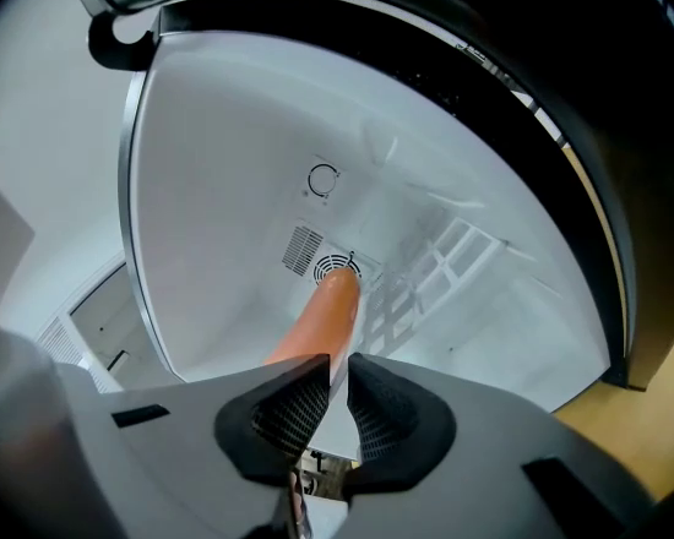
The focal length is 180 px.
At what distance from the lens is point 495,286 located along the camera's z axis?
0.243 m

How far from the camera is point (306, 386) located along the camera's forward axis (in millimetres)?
87

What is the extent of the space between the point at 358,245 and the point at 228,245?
18.2 centimetres

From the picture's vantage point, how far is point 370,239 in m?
0.274

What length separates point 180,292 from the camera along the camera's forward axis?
0.514 feet

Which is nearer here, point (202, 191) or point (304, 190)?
point (202, 191)

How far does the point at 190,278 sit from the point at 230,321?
192 mm

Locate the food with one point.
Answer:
[318,316]

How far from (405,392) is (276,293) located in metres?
0.338

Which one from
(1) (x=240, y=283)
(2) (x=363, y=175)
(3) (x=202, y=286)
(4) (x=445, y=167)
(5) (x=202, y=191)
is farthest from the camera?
(1) (x=240, y=283)

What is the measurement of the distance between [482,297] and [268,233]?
37.5 cm

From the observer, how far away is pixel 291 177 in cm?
24.6

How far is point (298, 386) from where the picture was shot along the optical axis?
0.079 metres

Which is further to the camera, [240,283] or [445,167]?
[240,283]

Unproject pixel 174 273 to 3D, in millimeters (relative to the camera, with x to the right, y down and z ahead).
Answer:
(-147, 5, 137)

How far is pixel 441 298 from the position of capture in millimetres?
107

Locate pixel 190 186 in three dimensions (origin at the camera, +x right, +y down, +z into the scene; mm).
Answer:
(-106, -59, 106)

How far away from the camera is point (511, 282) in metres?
0.223
